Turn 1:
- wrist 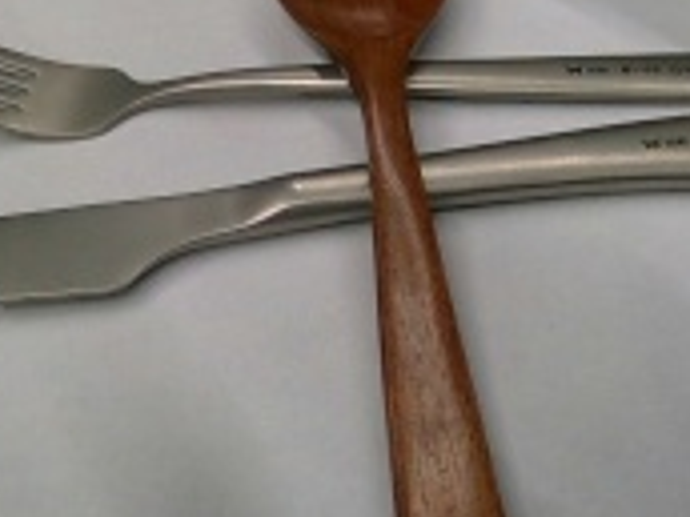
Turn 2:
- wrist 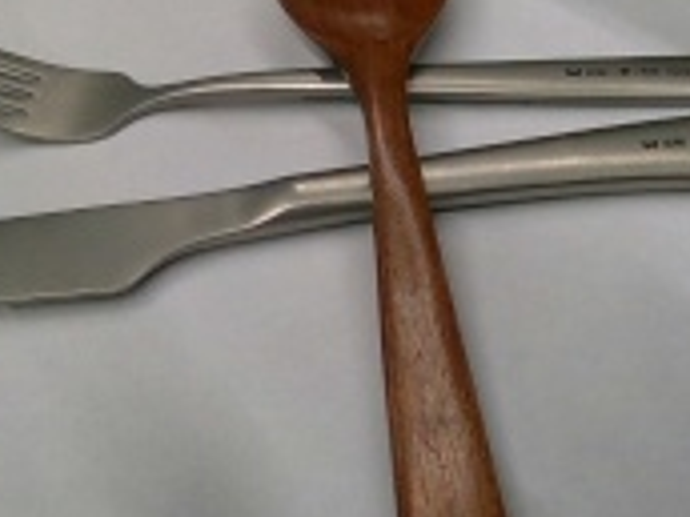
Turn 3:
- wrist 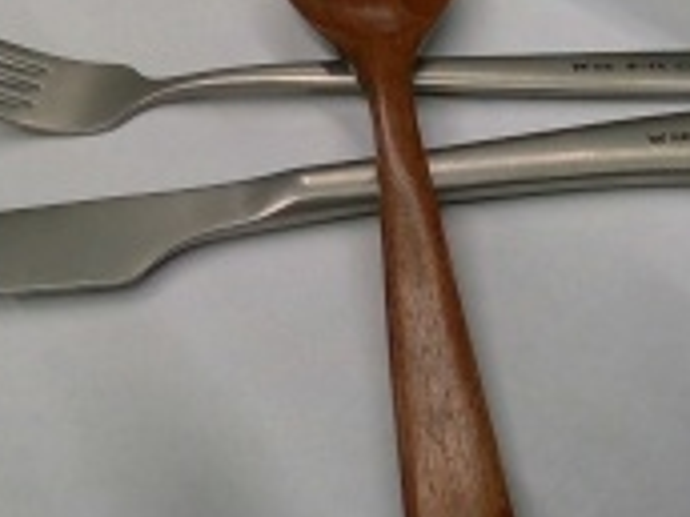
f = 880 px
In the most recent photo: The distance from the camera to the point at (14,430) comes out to 146 millimetres.
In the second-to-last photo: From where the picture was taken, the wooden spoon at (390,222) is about 157 millimetres away.
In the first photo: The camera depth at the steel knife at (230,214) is 164 millimetres.
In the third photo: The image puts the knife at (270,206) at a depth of 165 millimetres.
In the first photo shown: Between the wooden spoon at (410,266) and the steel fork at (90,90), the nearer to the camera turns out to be the wooden spoon.
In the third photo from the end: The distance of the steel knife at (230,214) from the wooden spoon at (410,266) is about 37 millimetres.
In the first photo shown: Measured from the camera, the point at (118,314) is 157 millimetres away.
